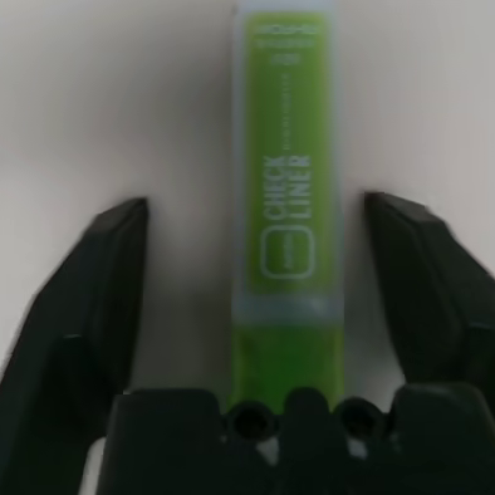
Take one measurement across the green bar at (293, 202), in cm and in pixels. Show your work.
Physical span ≈ 2.1 cm
Opposite edges: (237, 202), (338, 203)
Span in pixels = √((338 − 237)² + (203 − 202)²) = 101 px
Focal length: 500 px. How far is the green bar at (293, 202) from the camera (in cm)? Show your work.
Depth = focal length × physical span ÷ span in pixels = 500 × 2.1 ÷ 101 = 10.4 cm
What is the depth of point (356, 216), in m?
0.12
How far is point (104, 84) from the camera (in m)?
0.12
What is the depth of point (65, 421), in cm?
7.3
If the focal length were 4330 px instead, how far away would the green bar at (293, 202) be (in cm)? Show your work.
Depth = focal length × physical span ÷ span in pixels = 4330 × 2.1 ÷ 101 = 90.0 cm
